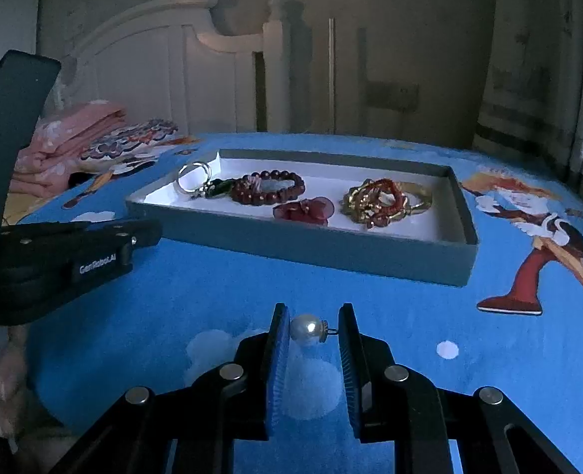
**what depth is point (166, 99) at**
I'd say 114.6 centimeters.

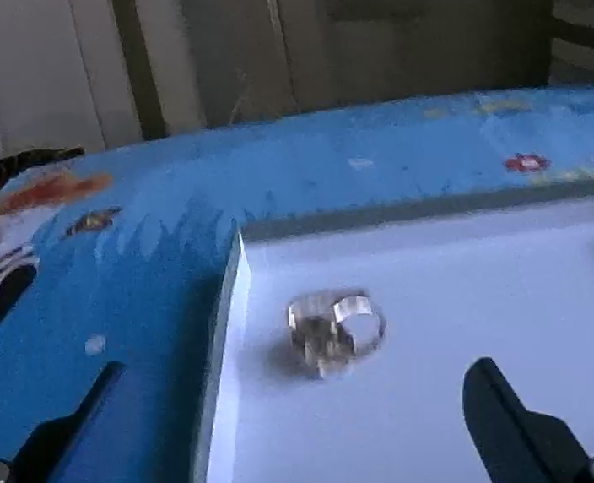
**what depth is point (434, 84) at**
I'd say 95.5 centimeters.

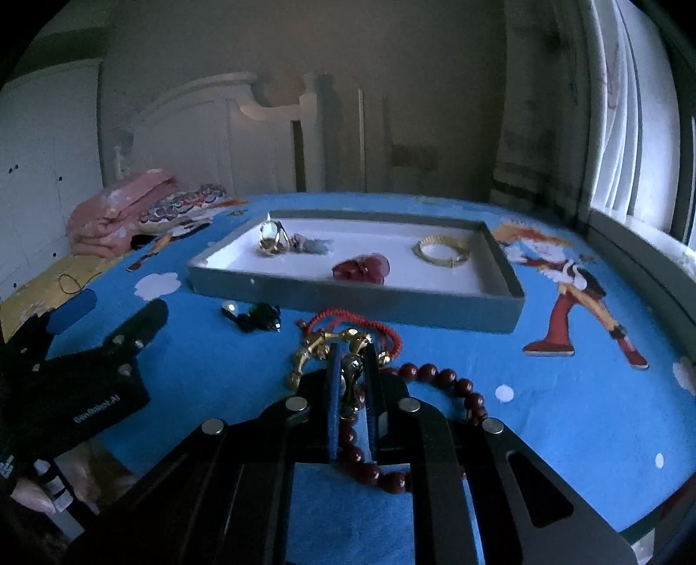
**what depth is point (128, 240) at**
I'd say 85.0 centimeters.

